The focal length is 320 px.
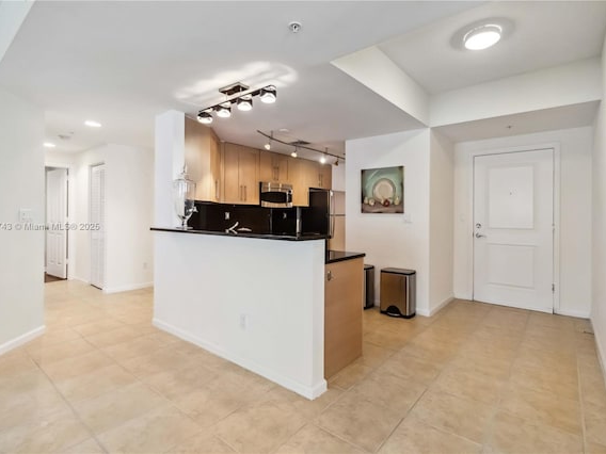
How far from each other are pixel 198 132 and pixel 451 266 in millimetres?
3846

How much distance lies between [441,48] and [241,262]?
248 cm

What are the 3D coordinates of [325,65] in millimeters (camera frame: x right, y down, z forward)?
(162, -1142, 2291)

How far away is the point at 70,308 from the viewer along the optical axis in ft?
13.7

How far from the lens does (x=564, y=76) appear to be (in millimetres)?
3064

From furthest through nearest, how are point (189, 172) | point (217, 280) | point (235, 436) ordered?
point (189, 172)
point (217, 280)
point (235, 436)

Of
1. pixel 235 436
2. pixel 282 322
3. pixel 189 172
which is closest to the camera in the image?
pixel 235 436

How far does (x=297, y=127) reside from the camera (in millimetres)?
3914

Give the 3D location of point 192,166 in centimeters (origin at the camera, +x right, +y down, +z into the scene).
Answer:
(-122, -67, 359)

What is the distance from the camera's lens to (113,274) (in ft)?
16.6

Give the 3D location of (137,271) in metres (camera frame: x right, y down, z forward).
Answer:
(-2.74, 0.73, 5.36)

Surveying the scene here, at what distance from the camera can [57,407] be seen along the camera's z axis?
6.65 feet

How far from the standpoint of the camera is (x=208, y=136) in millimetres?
3854

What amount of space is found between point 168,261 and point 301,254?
1.81 m

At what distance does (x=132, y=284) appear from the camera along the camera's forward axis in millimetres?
5298

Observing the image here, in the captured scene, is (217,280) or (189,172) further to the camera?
(189,172)

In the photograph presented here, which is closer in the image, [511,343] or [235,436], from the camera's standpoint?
[235,436]

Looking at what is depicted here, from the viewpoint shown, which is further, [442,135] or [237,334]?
[442,135]

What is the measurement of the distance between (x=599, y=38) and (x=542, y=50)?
0.37m

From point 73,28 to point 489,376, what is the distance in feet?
11.8

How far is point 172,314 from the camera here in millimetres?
3327

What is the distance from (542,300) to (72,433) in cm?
490

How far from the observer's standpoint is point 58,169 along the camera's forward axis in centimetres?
629
